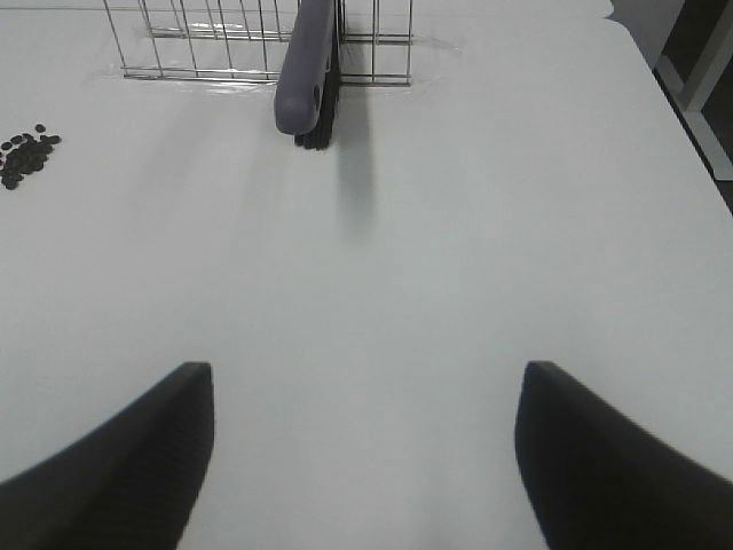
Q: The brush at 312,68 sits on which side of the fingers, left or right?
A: left
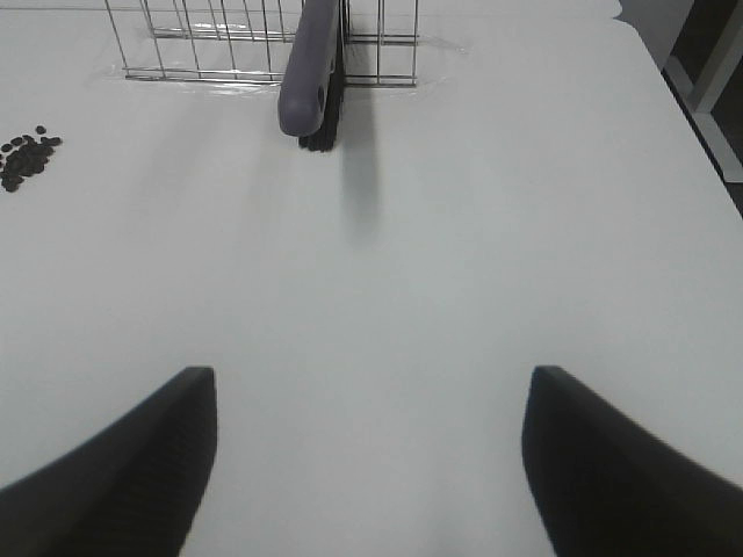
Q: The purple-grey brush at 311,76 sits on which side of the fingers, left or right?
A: left
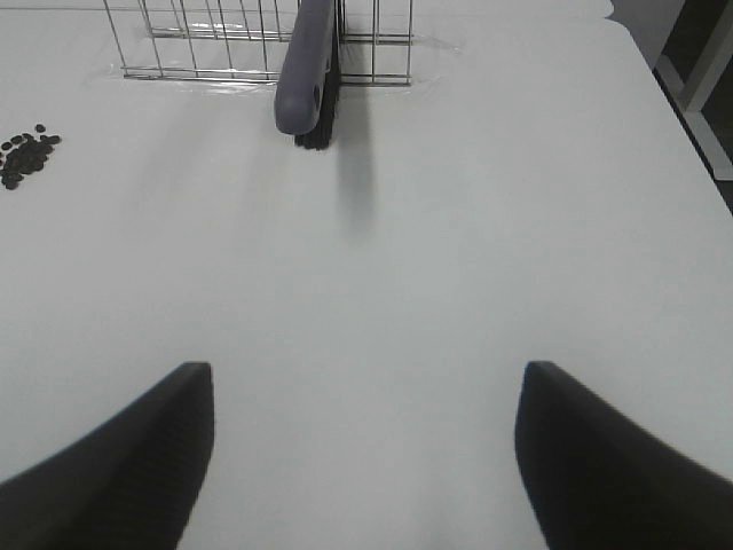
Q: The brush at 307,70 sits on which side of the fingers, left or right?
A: left
